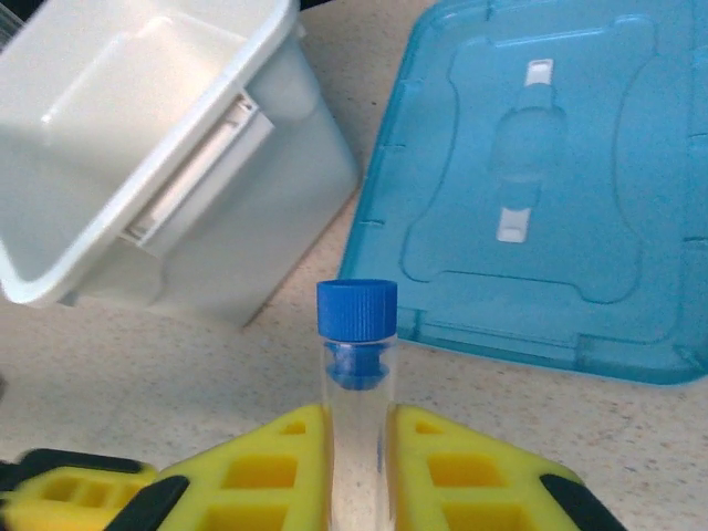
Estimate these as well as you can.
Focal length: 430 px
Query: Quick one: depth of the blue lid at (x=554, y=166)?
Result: Around 311 mm.
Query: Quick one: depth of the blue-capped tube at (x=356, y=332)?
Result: Around 80 mm.
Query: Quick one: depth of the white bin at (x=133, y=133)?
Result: Around 489 mm.
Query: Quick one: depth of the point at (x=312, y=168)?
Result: Around 322 mm.
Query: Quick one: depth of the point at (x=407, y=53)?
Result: Around 412 mm.
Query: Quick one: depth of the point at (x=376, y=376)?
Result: Around 82 mm.
